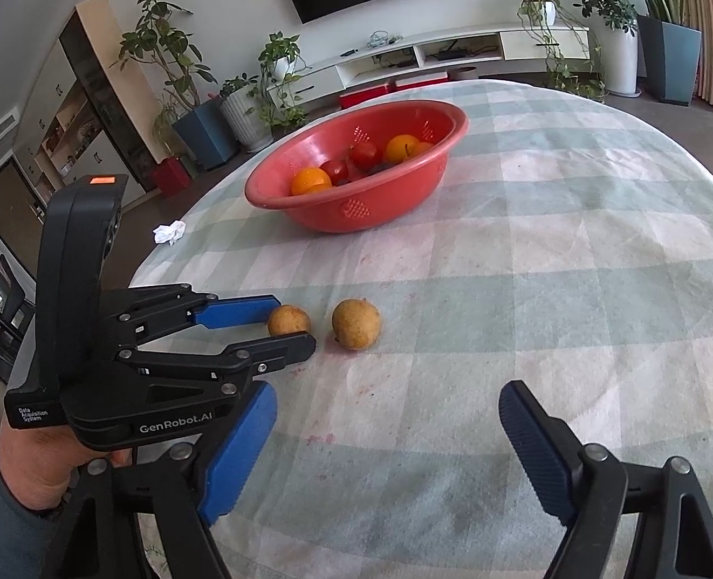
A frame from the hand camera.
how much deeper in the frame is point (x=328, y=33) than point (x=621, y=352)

roughly 164.6 centimetres

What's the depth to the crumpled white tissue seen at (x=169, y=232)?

roughly 40.5 centimetres

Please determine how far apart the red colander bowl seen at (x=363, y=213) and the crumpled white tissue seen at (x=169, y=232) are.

roughly 32.1 centimetres

